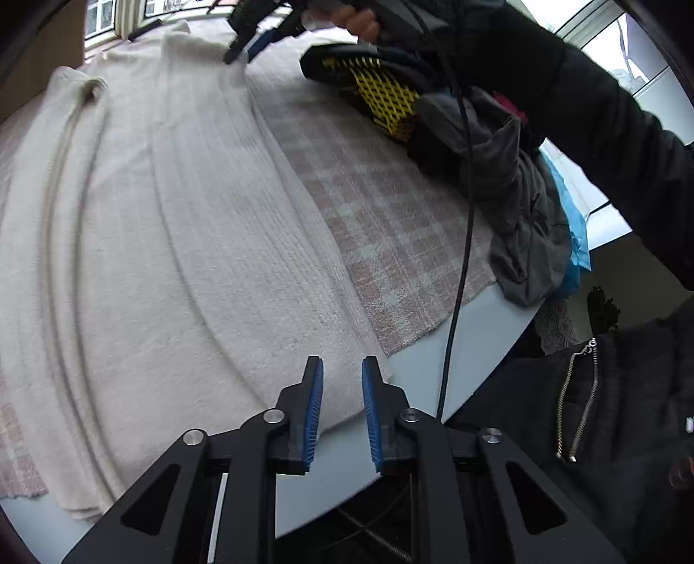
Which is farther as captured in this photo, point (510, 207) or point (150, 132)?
point (510, 207)

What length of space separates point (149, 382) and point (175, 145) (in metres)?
0.171

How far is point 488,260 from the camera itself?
248 millimetres

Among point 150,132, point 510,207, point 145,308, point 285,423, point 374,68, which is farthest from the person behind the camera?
point 510,207

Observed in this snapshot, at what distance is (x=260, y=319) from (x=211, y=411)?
0.058 metres

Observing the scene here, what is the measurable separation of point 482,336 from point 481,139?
0.590 feet

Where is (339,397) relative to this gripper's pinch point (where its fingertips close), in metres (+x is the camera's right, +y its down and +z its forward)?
(-0.003, 0.025, 0.013)

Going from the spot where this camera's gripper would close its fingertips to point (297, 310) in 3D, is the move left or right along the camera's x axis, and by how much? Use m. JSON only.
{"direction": "left", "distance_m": 0.028}

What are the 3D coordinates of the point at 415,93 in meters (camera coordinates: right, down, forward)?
(0.067, -0.190, 0.197)

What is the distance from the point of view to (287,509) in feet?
0.370

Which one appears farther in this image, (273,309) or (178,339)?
(273,309)

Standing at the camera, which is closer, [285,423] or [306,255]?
[285,423]

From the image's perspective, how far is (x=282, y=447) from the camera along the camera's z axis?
6.7 cm

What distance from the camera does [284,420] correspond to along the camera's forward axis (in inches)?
2.89

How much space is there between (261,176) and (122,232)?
10.7 centimetres

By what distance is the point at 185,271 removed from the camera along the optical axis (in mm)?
132

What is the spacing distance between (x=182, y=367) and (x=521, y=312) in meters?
0.307

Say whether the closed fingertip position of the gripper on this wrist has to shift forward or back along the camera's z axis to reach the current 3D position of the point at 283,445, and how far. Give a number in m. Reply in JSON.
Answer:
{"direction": "back", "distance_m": 0.063}

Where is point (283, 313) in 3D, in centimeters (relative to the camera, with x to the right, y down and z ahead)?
(-3.6, 1.2, 15.0)

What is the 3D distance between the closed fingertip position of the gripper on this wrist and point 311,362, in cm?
2.7

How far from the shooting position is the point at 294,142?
20.1cm

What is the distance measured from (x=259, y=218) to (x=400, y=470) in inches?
6.23

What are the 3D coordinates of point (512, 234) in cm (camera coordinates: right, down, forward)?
(19.2, -6.7, 26.2)

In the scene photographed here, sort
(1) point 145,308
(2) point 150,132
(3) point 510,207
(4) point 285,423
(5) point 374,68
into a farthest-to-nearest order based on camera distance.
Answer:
(3) point 510,207 → (5) point 374,68 → (2) point 150,132 → (1) point 145,308 → (4) point 285,423

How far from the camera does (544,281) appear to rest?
0.827ft

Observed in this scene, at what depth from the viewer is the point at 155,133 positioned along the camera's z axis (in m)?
0.150

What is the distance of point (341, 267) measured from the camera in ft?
0.579
